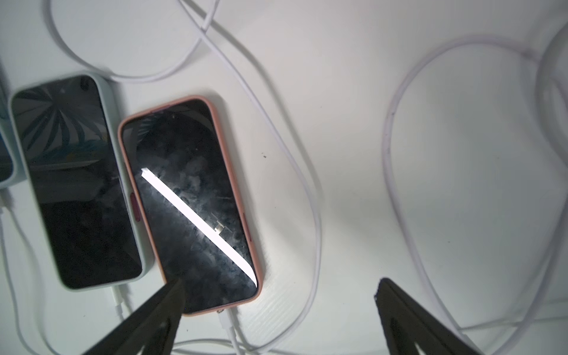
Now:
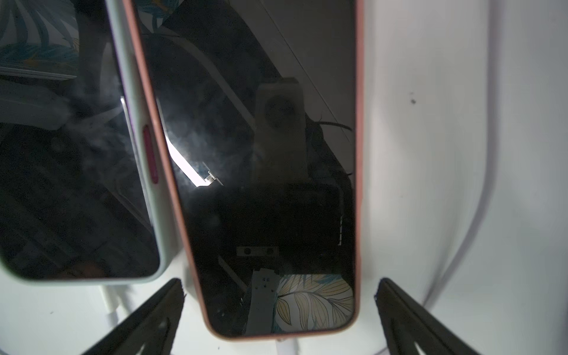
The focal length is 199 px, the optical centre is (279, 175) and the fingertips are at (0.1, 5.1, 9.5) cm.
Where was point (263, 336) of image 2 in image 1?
[208, 310]
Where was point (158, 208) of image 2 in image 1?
[139, 234]
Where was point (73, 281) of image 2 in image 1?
[96, 286]
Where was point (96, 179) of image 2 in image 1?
[109, 224]
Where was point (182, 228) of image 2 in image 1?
[153, 246]
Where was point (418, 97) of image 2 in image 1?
[266, 154]
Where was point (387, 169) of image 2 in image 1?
[262, 194]
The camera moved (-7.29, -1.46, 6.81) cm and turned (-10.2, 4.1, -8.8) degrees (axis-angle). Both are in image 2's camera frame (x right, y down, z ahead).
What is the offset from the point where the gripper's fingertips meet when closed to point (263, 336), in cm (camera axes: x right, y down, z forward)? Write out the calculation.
In image 1: (208, 310)
Lens distortion: small
Without the rotation = (208, 310) rotated by (10.2, -4.1, 8.8) degrees = (183, 254)
Shift in y = 254 − 336 = -82 px
Pixels from centre = 254 − 175 = 79 px
Depth = (focal length × move down − pixels from centre × move ahead) ÷ shift = (199 × (-1.46) − 79 × 6.81) ÷ (-82) = (-290.54 − 537.99) ÷ (-82) = -828.53 ÷ (-82) = 10.1 cm
Right of the camera ≈ -0.8 cm
Down from the camera ≈ 7.6 cm
Offset = (right, down, depth) − fingertips = (-0.8, 7.6, 10.1) − (0.1, 5.1, 9.5) = (-0.9, 2.5, 0.6) cm
Between the fingers? no
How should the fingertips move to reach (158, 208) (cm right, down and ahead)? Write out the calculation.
In image 1: (139, 234)
Lens distortion: small
Without the rotation = (139, 234) rotated by (10.2, -4.1, 8.8) degrees = (116, 176)
Shift in x = 116 − 158 = -42 px
Pixels from centre = 116 − 279 = -163 px
Depth = (focal length × move right − pixels from centre × move ahead) ÷ shift = (199 × (-7.29) − (-163) × 6.81) ÷ (-42) = (-1450.71 − (-1110.03)) ÷ (-42) = -340.68 ÷ (-42) = 8.1 cm
Right of the camera = (x − centre x) × depth ÷ focal length = (158 − 279) × 8.1 ÷ 199 = -4.9 cm
Down from the camera = (y − centre y) × depth ÷ focal length = (208 − 175) × 8.1 ÷ 199 = 1.3 cm
Offset = (right, down, depth) − fingertips = (-4.9, 1.3, 8.1) − (0.1, 5.1, 9.5) = (-5.0, -3.8, -1.4) cm
Between the fingers? no
